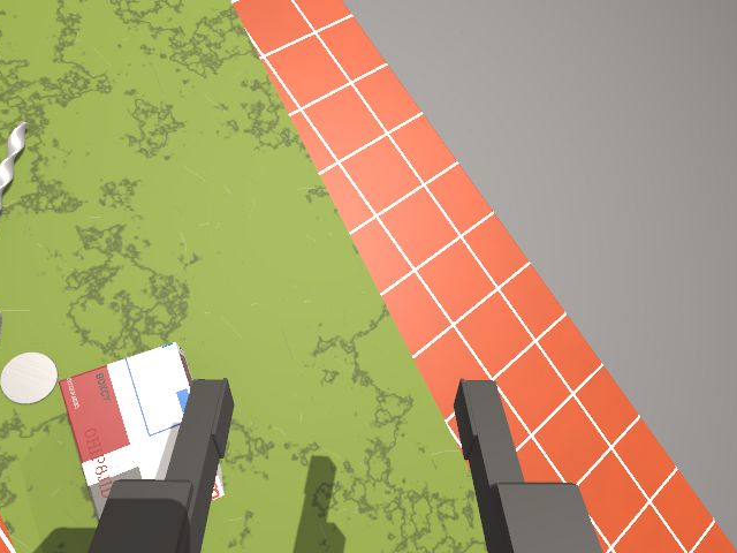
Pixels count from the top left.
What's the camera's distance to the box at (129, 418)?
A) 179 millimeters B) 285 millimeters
A

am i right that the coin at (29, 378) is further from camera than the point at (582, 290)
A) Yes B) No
B

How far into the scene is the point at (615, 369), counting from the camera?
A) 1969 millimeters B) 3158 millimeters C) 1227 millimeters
C

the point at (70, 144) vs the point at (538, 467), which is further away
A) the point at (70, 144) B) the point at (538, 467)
B

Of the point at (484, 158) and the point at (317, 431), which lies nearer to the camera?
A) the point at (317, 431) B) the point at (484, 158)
A

